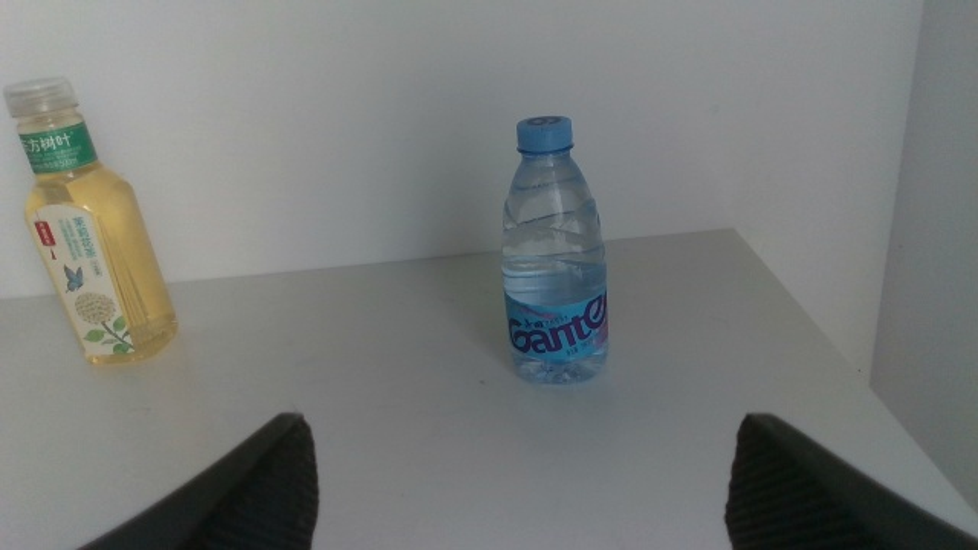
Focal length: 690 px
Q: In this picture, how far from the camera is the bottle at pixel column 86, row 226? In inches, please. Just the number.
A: 18.8
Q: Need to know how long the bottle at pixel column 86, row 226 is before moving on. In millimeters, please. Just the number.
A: 204
